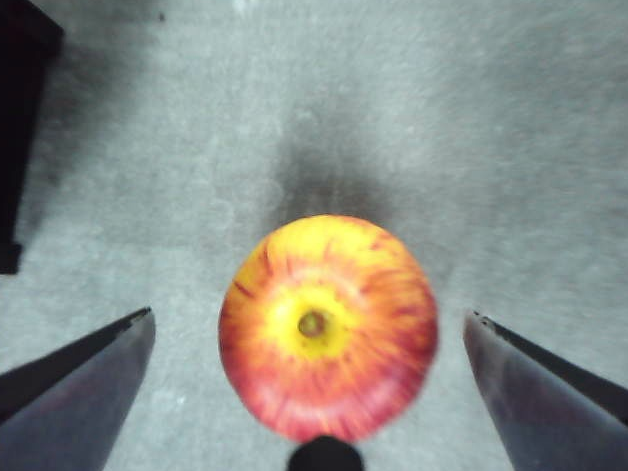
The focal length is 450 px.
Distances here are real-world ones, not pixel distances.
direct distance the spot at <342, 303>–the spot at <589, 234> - 12 centimetres.
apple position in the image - <327, 325>
